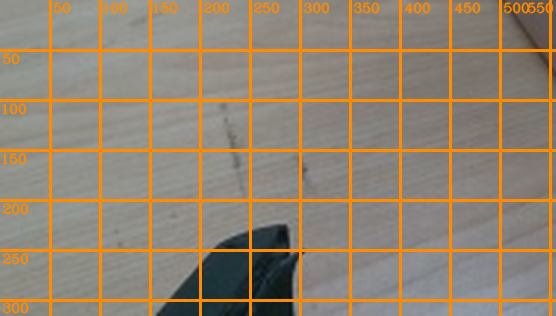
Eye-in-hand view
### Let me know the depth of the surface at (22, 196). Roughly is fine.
233 mm

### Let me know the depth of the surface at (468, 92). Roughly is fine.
226 mm

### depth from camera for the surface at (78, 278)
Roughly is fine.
212 mm

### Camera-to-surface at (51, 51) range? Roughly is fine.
270 mm

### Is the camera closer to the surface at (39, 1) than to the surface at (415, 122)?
no

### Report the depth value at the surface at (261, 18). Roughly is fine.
263 mm

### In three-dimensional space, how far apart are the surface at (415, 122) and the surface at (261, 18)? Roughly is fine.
78 mm

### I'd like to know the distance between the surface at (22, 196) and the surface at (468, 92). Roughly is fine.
156 mm

